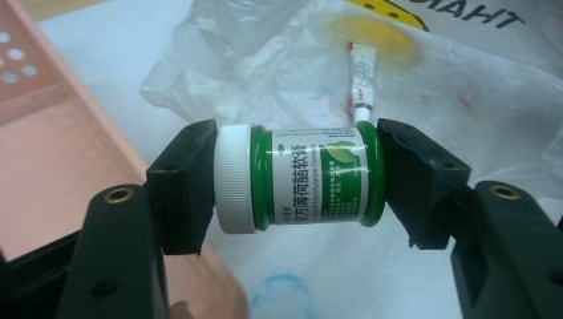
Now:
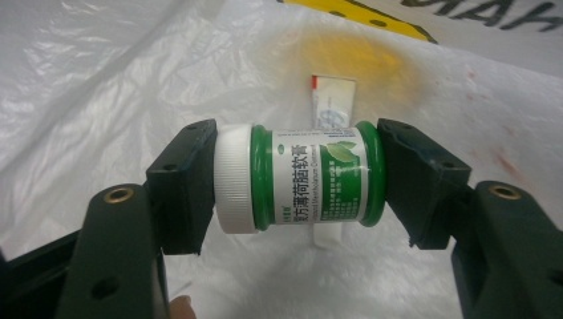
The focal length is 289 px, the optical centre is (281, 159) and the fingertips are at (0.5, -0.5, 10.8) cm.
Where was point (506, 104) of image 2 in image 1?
[471, 70]
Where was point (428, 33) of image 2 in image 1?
[423, 22]
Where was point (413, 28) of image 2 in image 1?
[414, 18]
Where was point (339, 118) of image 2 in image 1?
[368, 67]
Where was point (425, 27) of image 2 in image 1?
[421, 16]
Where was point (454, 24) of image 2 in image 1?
[438, 15]
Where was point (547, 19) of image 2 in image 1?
[485, 14]
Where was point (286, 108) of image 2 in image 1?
[332, 59]
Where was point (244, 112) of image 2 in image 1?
[308, 59]
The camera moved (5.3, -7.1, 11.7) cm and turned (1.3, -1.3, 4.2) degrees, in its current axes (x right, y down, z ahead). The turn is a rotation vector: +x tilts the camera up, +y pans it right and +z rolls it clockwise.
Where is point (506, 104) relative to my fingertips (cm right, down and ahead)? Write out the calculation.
In image 1: (471, 70)
Lens distortion: small
Corrected for the turn = (471, 70) rotated by (-1.3, 1.3, -4.2) degrees = (472, 62)
Disparity in y = 62 - 104 = -42 px
Pixels from centre = 62 - 159 = -97 px
Depth = (focal length × move down - pixels from centre × move ahead) / disparity = (289 × (-7.1) - (-97) × 11.7) / (-42) = (-2051.9 - (-1134.9)) / (-42) = -917 / (-42) = 21.8 cm
Right of the camera ≈ 17.1 cm
Down from the camera ≈ -4.3 cm
From the fingertips = (right, down, depth) - fingertips = (17.1, -4.3, 21.8) - (0.5, -0.5, 10.8) = (16.6, -3.8, 11.0) cm
Between the fingers? no
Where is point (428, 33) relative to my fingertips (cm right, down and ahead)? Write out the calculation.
In image 1: (423, 22)
Lens distortion: small, but the shift is too small to rely on once the turn is undone
Estimated depth ≈ 16.9 cm
Right of the camera = (x - centre x) × depth / focal length = (428 - 281) × 16.9 / 289 = 8.6 cm
Down from the camera = (y - centre y) × depth / focal length = (33 - 159) × 16.9 / 289 = -7.4 cm
From the fingertips = (right, down, depth) - fingertips = (8.6, -7.4, 16.9) - (0.5, -0.5, 10.8) = (8.1, -6.9, 6.1) cm
Between the fingers? no
